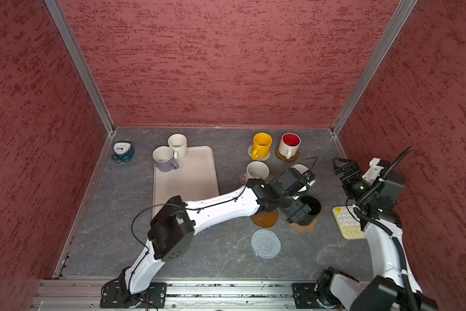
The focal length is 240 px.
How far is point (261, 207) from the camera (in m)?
0.581
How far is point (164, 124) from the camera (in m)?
1.273
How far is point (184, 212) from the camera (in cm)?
50.8
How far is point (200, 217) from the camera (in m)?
0.503
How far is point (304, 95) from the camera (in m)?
1.103
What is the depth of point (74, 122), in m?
0.963
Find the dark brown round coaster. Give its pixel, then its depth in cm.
(277, 153), 112.6 cm
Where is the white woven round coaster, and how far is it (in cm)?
(250, 149), 113.5 cm
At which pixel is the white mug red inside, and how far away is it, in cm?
(289, 147), 105.1 cm
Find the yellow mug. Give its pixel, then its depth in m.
(262, 142), 1.082 m
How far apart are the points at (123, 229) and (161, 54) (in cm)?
70.2
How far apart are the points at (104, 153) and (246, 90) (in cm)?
76.9
